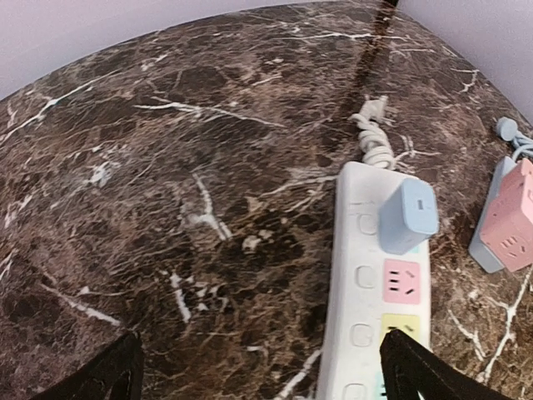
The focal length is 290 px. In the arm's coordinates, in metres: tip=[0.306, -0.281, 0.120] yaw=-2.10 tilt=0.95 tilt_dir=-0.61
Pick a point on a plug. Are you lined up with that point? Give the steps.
Plug: pixel (410, 214)
Going straight down, the gripper lands at: (249, 352)
Gap right in the image ≈ 0.101 m
Gap up in the image ≈ 0.077 m
Image right, in the arm's axes = (cos(yaw), sin(yaw)) = (cos(-2.10), sin(-2.10)) = (-0.505, -0.863)
Image up, in the arm's axes = (-sin(yaw), cos(yaw)) = (0.863, -0.505)
Move = gap right × image right + gap up × image up = 0.101 × (-0.505, -0.863) + 0.077 × (0.863, -0.505) = (0.015, -0.126) m
Target = tip + move = (0.306, -0.281) + (0.015, -0.126) = (0.321, -0.407) m
Length of the move = √(0.015² + (-0.126)²) = 0.127 m
Lined up (within 0.02 m)? 0.127 ≥ 0.02, so no
